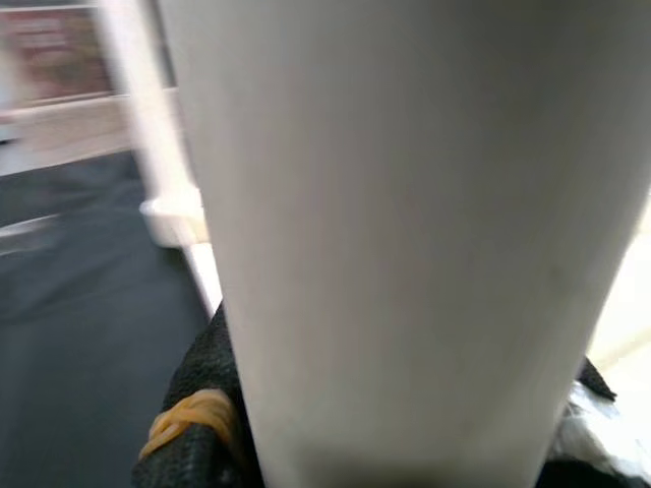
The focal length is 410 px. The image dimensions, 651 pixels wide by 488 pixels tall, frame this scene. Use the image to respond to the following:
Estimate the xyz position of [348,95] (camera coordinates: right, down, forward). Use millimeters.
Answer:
(3, -18, 50)

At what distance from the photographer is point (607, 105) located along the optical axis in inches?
1.97

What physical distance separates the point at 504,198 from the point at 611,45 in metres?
0.02

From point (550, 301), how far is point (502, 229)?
1.3 cm

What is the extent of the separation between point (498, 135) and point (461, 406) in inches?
1.61

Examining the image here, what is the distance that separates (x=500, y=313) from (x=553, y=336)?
0.01 meters

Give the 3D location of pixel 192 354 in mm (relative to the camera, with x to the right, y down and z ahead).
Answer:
(-23, 20, 73)

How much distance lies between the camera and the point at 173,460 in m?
0.06

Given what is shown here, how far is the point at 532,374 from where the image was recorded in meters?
0.06

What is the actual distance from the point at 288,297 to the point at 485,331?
28 millimetres

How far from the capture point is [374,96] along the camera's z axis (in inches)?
1.95

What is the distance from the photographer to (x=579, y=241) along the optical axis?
0.05 meters

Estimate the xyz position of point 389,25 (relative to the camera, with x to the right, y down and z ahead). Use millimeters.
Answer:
(8, -26, 49)

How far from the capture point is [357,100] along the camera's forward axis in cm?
5.0

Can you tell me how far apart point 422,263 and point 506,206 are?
0.01 m

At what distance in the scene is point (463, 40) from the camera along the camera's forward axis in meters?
0.05

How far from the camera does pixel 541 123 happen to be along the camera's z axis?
0.05 meters

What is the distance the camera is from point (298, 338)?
6.1cm
